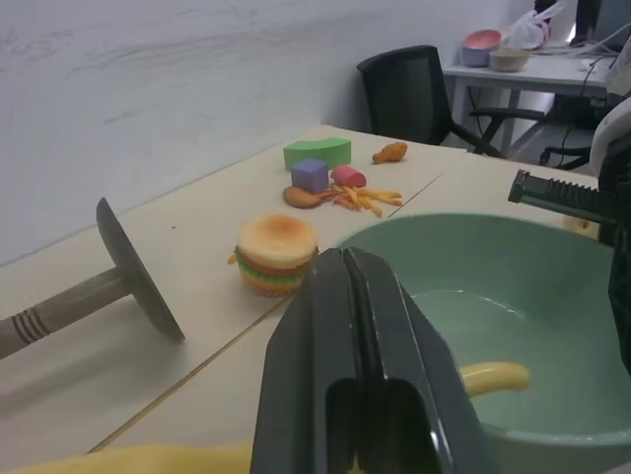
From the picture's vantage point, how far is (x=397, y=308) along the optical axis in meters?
0.068

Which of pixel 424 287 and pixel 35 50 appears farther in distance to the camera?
pixel 35 50

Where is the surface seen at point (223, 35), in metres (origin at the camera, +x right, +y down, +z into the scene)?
(-0.157, -0.346, 0.657)

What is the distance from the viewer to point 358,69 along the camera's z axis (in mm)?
913

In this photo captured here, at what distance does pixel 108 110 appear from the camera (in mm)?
560

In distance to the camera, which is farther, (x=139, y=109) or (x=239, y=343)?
(x=139, y=109)

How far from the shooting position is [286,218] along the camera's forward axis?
409 mm

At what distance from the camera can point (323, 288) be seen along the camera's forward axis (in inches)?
2.86

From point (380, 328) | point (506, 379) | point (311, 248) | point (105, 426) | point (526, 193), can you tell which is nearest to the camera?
point (380, 328)

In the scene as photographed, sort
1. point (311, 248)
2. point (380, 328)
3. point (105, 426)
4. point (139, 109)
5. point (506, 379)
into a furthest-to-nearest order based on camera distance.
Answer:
point (139, 109)
point (311, 248)
point (105, 426)
point (506, 379)
point (380, 328)

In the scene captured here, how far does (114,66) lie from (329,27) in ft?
1.522

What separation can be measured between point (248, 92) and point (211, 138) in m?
0.116

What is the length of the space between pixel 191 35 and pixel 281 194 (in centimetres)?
29.2

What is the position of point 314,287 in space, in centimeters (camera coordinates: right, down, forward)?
(0.0, 0.9, 7.3)

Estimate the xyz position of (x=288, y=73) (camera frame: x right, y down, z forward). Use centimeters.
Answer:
(-5.5, -32.9, 77.5)

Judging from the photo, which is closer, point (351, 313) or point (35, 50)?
point (351, 313)

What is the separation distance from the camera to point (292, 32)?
2.478ft

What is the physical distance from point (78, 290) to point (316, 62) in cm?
70.0

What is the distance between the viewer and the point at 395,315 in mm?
67

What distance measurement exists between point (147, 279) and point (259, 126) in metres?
0.566

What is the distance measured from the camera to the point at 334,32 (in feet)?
2.726

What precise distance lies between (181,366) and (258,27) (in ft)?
2.043

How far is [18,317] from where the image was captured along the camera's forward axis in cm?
27.3
